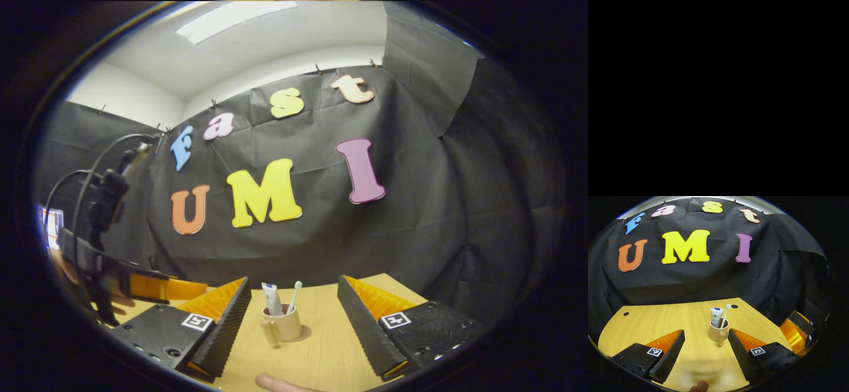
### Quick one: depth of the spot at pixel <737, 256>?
Approximately 0.549 metres

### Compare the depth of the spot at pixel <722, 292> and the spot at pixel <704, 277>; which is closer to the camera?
The spot at pixel <704, 277>

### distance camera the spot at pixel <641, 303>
Approximately 0.502 metres

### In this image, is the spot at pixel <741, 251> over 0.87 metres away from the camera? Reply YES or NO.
NO

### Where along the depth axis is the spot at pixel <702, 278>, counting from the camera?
Approximately 0.554 metres

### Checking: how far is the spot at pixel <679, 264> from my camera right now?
Approximately 0.494 metres

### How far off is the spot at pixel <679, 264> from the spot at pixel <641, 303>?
Approximately 0.483 metres

